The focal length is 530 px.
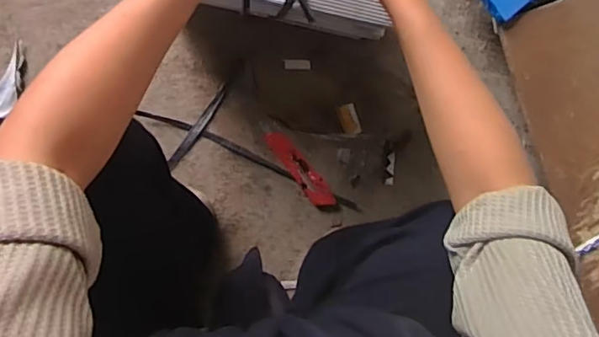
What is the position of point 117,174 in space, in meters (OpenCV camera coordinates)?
(-0.199, 0.007, 0.581)

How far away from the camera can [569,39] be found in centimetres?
74.5

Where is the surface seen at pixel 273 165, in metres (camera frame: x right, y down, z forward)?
(-0.036, -0.004, 0.749)

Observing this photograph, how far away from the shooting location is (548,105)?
29.53 inches

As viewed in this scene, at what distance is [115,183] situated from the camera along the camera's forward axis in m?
0.580

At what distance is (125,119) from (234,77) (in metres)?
0.379

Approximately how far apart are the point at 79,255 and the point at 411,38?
291 millimetres

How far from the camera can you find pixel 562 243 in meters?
0.344

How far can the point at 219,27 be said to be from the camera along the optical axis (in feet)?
2.295

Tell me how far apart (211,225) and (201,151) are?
0.110 m

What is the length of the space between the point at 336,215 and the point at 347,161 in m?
0.079

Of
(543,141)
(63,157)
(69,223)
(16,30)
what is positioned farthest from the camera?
(543,141)

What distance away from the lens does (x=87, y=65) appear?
1.058ft

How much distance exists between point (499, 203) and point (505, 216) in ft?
0.034

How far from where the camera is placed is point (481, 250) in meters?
0.359

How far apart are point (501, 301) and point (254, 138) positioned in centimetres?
47.5

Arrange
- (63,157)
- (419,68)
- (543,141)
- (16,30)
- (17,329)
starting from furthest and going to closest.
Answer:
(543,141)
(16,30)
(419,68)
(63,157)
(17,329)

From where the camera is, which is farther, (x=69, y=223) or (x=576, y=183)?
(x=576, y=183)

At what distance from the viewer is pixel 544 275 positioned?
32.1 cm

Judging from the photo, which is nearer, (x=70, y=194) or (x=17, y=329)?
(x=17, y=329)

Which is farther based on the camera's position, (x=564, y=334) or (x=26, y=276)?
(x=564, y=334)

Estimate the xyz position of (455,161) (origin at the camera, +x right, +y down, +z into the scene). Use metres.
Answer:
(0.118, -0.005, 0.403)

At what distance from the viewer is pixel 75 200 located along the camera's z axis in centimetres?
28.9
